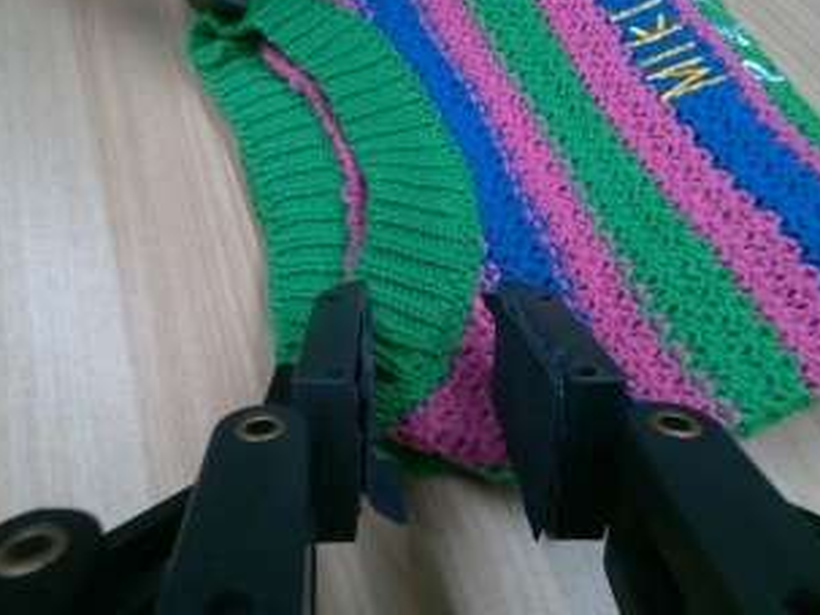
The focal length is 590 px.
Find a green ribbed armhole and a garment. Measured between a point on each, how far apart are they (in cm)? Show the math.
Green ribbed armhole: at (293, 174), depth ≈ 12.3 cm
Garment: at (529, 123), depth ≈ 13.3 cm
Gap in the image plane ≈ 5.4 cm
Depth gap = 13.3 − 12.3 = 1.0 cm
Straight-line distance = √(gap in the image plane² + depth gap²) = √(5.4² + 1.0²) = 5.5 cm
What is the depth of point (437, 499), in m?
0.101
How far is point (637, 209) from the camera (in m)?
0.119
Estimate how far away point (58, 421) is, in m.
0.109
